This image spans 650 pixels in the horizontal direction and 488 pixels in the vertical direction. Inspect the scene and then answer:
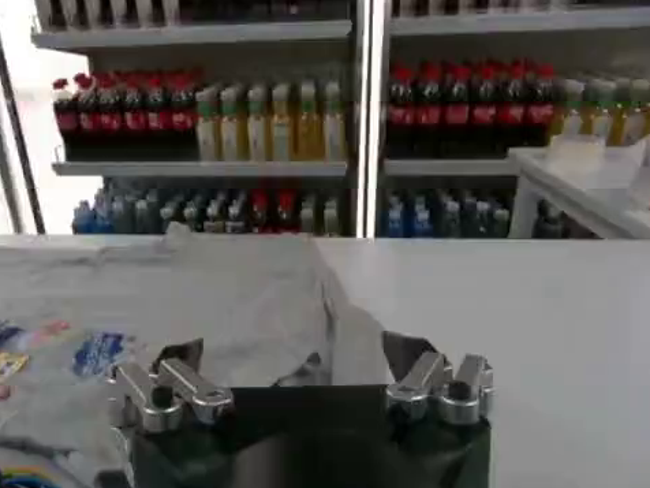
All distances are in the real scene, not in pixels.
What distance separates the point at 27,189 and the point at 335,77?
103.1 centimetres

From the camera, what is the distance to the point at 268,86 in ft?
4.327

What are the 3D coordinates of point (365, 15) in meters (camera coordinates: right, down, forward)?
(0.089, -0.520, 1.050)

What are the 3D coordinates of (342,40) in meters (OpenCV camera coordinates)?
(0.052, -0.665, 1.498)

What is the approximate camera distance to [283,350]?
35.2cm

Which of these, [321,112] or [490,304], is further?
[321,112]

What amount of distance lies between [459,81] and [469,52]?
0.303 metres

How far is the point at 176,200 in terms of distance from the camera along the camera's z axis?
143.1 centimetres

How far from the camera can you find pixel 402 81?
124.0 centimetres

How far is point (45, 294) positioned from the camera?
1.397 ft

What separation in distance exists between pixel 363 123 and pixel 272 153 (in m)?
0.293

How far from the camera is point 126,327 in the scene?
374 mm

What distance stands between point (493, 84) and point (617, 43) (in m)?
0.582

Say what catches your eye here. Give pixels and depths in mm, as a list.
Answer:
- shirt (144,300): 417 mm

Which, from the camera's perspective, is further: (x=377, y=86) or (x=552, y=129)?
(x=552, y=129)

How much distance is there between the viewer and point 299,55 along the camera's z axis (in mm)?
1521

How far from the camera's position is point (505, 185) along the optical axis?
1.455 m

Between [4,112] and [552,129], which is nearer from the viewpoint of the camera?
[552,129]
